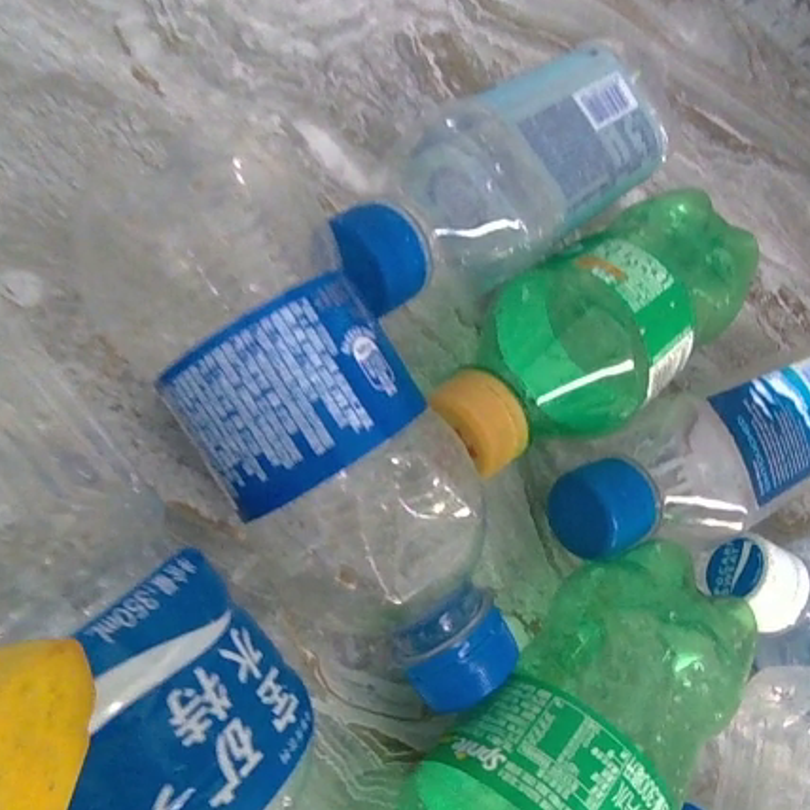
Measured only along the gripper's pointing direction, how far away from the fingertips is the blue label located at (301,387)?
That'd be 8.2 cm.
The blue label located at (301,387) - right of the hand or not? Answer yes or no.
no
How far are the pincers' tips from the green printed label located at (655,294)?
Distance is 17.2 cm.
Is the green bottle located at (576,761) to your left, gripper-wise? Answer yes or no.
no
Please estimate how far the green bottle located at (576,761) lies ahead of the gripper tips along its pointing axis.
Still 5.2 cm.
